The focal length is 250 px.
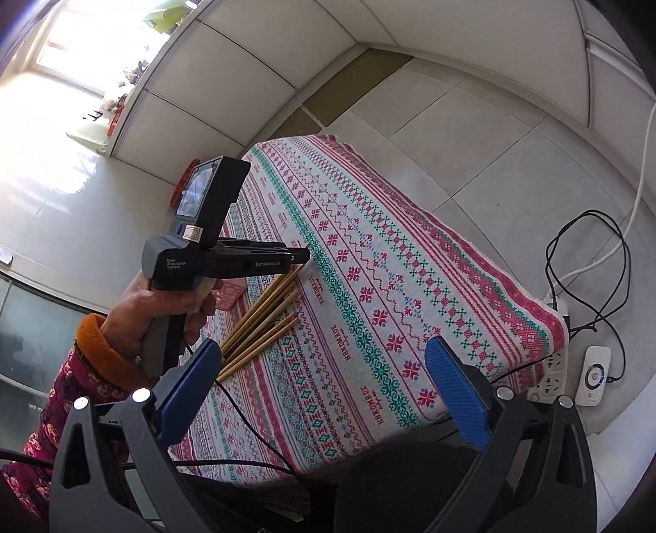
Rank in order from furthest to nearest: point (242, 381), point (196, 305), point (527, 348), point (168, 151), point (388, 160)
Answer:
point (168, 151)
point (388, 160)
point (242, 381)
point (196, 305)
point (527, 348)

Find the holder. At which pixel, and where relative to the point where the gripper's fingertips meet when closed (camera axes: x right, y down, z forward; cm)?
(231, 295), offset (-15.1, 0.3, 26.1)

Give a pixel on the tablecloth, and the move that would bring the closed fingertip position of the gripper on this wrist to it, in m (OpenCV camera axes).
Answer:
(369, 267), offset (0.045, -0.041, 0.121)

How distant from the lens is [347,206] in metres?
0.296

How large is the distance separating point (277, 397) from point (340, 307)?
0.141 metres

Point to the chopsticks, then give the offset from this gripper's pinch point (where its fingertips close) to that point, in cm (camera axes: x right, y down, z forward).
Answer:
[266,316], offset (-8.0, 2.5, 20.7)

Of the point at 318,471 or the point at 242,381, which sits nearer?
the point at 318,471

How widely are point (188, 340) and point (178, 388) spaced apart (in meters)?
0.155

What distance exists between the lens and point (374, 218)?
263 mm

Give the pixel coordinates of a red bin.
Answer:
[182,184]

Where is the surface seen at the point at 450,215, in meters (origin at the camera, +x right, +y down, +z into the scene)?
(0.265, -0.115, 0.471)

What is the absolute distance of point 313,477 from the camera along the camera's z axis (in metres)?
0.235

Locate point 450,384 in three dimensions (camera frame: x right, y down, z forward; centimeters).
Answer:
(5.0, 4.5, 8.4)

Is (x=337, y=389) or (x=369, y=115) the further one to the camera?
(x=369, y=115)

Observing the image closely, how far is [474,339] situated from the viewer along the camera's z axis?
165mm

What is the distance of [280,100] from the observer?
1029 millimetres

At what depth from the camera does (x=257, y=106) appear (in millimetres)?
1018

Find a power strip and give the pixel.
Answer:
(550, 381)

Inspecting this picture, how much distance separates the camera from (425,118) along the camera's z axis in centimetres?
57.5

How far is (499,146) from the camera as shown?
0.417 m

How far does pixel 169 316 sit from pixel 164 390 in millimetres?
138

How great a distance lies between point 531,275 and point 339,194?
36.0 centimetres
